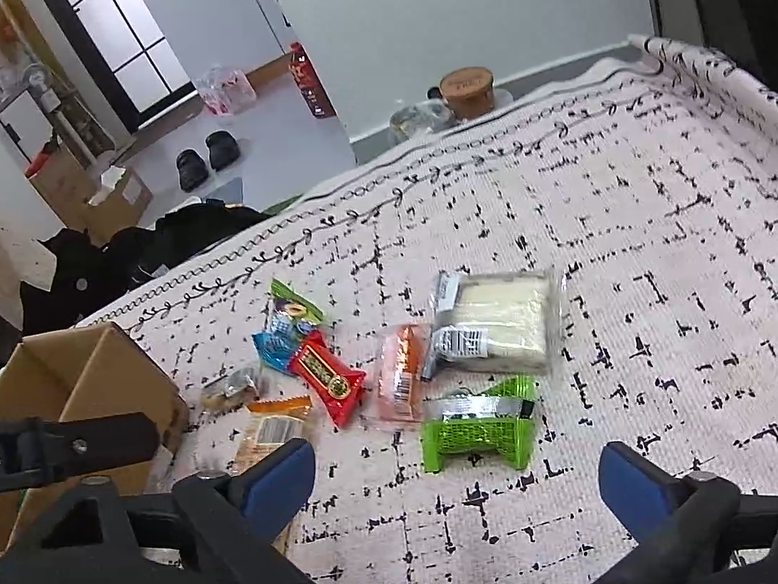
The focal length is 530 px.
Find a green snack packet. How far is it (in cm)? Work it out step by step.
Pixel: (465, 422)
Edges: (422, 426), (532, 422)
Size in pixels = sqrt((532 - 422)^2 + (426 - 422)^2) = 110 px
True size: about 5.5 cm
Depth = focal length * true size / size in pixels = 530 * 5.5 / 110 = 26.5 cm
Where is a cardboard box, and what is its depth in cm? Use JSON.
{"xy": [105, 371], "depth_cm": 28.8}
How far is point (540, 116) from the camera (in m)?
0.418
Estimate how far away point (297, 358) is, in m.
0.337
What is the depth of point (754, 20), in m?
0.269
